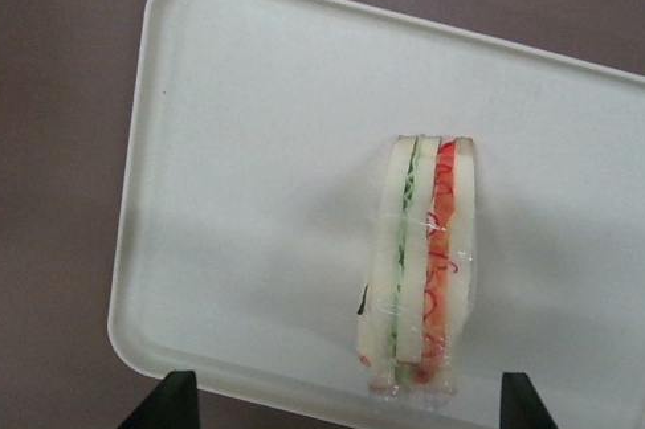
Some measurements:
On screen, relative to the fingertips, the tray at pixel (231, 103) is higher.
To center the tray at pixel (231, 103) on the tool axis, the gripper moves 0.086 m left and 0.094 m up.
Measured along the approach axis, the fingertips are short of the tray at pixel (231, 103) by 0.170 m.
